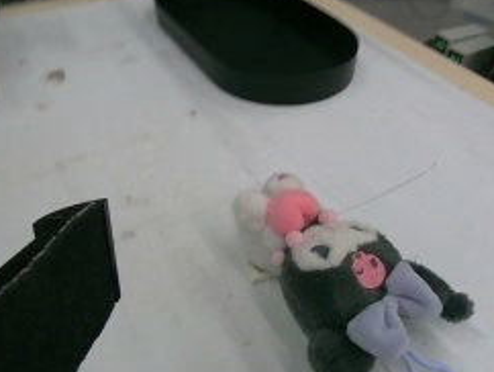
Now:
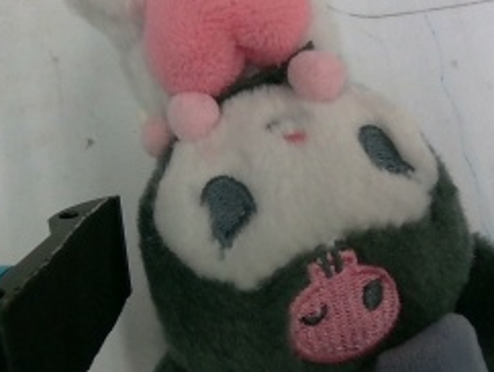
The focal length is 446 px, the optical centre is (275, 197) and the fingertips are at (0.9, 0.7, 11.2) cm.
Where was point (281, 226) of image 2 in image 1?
[340, 249]
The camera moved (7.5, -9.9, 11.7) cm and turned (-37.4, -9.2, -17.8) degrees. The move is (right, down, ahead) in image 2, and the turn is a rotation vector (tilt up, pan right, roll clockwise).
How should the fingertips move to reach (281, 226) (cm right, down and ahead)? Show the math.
Same point in image 1: (340, 249)
Lens distortion: small
With the camera's turn undone = (340, 249) rotated by (37.4, 9.2, 17.8) degrees = (461, -31)
Parallax in y = -31 - 226 = -257 px
Pixels from centre = -31 - 197 = -228 px
Depth = (focal length * move down - pixels from centre * move ahead) / parallax = (446 * (-9.9) - (-228) * 11.7) / (-257) = (-4415.4 - (-2667.6)) / (-257) = -1747.8 / (-257) = 6.8 cm
Right of the camera = (x - centre x) * depth / focal length = (281 - 275) * 6.8 / 446 = 0.1 cm
Down from the camera = (y - centre y) * depth / focal length = (226 - 197) * 6.8 / 446 = 0.4 cm
Offset = (right, down, depth) - fingertips = (0.1, 0.4, 6.8) - (0.9, 0.7, 11.2) = (-0.8, -0.3, -4.4) cm
Would the fingertips close on that exact spot? maybe
